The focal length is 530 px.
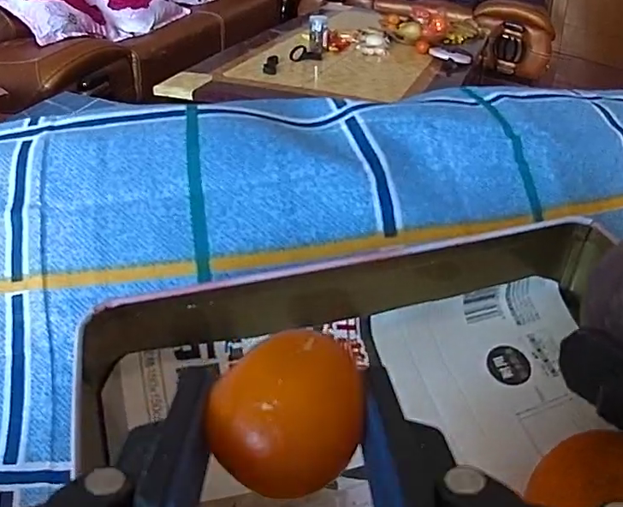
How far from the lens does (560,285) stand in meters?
0.224

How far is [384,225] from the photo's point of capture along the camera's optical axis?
0.223 metres

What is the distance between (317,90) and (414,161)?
1.170 m

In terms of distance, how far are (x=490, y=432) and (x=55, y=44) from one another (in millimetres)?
2056

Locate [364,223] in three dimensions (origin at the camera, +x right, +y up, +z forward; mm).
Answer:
(22, 12, 222)

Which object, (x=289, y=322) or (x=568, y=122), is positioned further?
(x=568, y=122)

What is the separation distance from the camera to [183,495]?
8.0 cm

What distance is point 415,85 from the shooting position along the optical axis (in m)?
1.429

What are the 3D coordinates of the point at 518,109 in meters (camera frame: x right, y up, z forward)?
(0.114, 0.078, 0.263)

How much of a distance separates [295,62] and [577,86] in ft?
8.293

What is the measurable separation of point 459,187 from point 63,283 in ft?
0.595

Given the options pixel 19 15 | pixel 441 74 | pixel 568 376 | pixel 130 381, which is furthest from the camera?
pixel 19 15

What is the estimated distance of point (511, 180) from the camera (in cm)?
24.5

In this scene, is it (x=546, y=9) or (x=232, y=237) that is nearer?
(x=232, y=237)

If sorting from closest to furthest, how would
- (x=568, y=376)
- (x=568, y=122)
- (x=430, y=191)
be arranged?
(x=568, y=376)
(x=430, y=191)
(x=568, y=122)

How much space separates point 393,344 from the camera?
0.654 ft

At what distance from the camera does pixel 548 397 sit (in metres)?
0.185

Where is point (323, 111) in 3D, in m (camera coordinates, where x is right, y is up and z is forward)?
(0.007, 0.073, 0.263)

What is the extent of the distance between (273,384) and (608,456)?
101 millimetres

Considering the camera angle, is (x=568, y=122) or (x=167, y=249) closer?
(x=167, y=249)

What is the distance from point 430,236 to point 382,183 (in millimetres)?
31

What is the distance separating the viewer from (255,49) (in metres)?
1.656

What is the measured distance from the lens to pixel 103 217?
0.208 m
